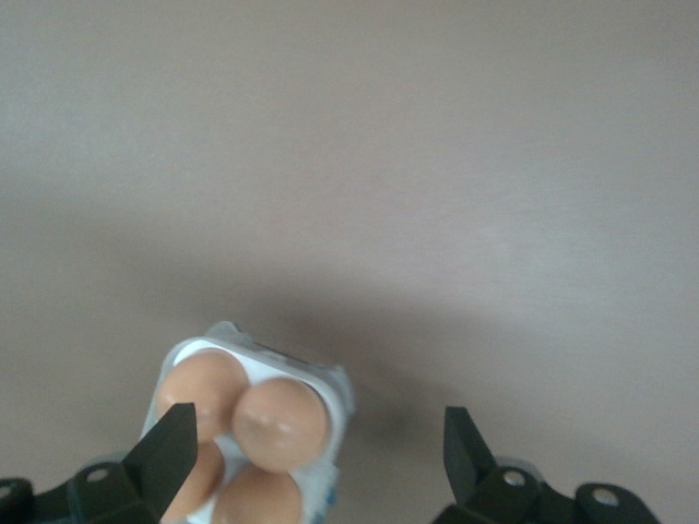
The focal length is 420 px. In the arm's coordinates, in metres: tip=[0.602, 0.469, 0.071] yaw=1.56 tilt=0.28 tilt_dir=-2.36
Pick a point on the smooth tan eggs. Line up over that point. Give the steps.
Smooth tan eggs: at (279, 420)
Spot straight below the gripper: (359, 379)
Gap right in the image: about -0.027 m
Gap up in the image: about -0.008 m
Image right, in the arm's axes = (cos(yaw), sin(yaw)) = (cos(1.56), sin(1.56)) = (0.011, 1.000)
Image up, in the arm's axes = (-sin(yaw), cos(yaw)) = (-1.000, 0.011)
Move = gap right * image right + gap up * image up = -0.027 * (0.011, 1.000) + (-0.008) * (-1.000, 0.011) = (0.008, -0.027) m
Target = tip + move = (0.602, 0.469) + (0.008, -0.027) = (0.610, 0.442) m
Distance to move = sqrt(0.008^2 + (-0.027)^2) = 0.028 m
Lined up before the move (within 0.02 m)? 0.028 >= 0.02, so no
